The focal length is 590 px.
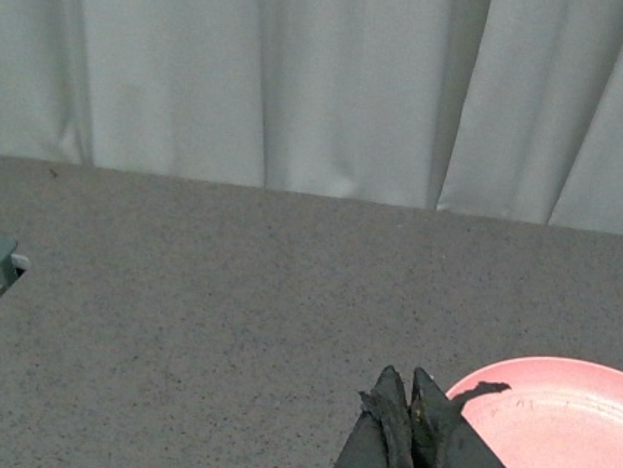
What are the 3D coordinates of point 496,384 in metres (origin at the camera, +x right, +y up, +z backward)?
(0.135, -0.109, -0.418)

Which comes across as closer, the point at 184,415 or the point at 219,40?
the point at 184,415

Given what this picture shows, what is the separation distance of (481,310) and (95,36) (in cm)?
47.6

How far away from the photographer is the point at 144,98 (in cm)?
66.3

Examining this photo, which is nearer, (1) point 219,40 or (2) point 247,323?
(2) point 247,323

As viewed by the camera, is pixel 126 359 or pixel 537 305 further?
pixel 537 305

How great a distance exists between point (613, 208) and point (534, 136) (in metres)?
0.122

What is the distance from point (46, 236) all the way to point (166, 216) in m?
0.117

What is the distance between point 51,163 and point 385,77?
40.5 centimetres

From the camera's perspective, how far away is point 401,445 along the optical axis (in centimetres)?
7.6

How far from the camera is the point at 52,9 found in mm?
641

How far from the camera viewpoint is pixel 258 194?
68.0 cm

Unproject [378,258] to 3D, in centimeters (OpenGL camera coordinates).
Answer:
(6.6, -2.5, -58.4)

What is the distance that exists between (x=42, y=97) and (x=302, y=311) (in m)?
0.408

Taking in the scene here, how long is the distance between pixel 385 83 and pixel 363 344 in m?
0.274

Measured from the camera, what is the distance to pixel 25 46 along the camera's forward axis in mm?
657

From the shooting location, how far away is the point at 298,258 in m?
0.578

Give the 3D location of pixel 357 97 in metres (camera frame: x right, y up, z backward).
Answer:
(0.048, 0.141, -0.621)

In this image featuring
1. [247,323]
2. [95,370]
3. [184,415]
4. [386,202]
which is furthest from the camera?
[386,202]

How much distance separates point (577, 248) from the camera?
24.49 inches

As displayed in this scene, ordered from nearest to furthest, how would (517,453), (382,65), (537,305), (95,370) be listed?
(517,453) → (95,370) → (537,305) → (382,65)

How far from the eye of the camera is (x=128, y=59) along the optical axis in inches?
25.31

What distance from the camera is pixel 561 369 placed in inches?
16.82
